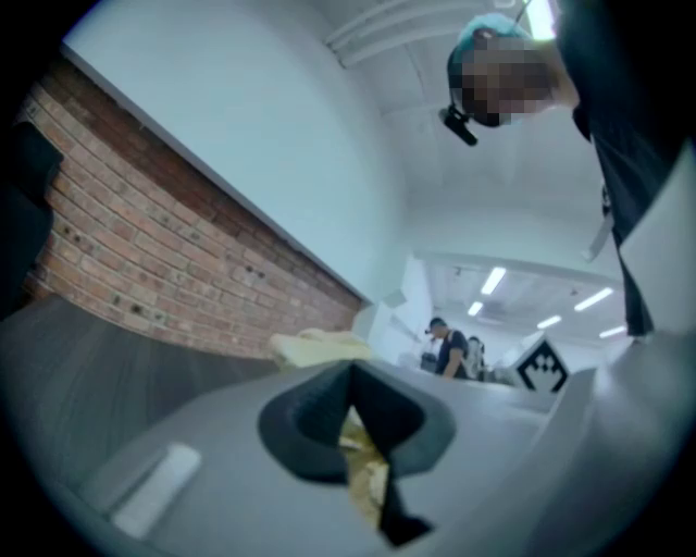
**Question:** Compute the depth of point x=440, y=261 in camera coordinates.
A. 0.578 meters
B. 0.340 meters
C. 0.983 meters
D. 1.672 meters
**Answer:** D

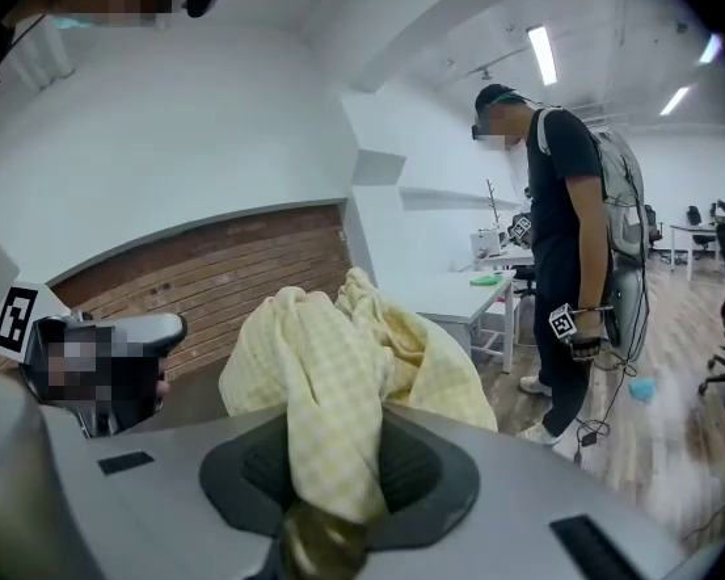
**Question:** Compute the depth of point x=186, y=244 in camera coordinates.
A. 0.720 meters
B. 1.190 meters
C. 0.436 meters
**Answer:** A

